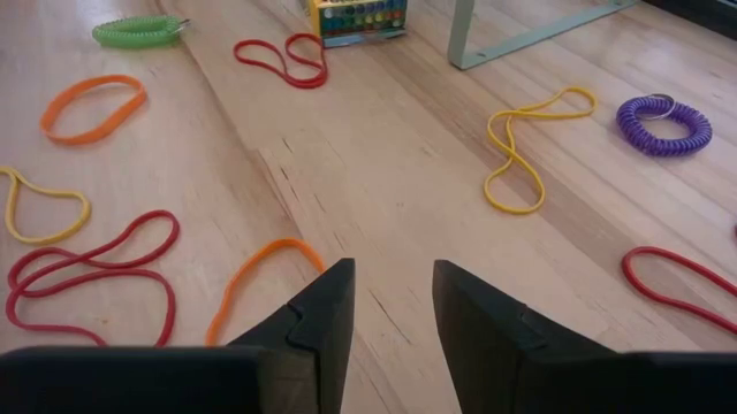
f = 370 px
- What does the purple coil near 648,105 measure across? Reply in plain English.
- Best guess: 0.053 m.
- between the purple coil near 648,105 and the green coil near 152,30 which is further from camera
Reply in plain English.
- Farther: the green coil
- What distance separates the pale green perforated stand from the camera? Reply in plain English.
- 0.277 m, roughly.
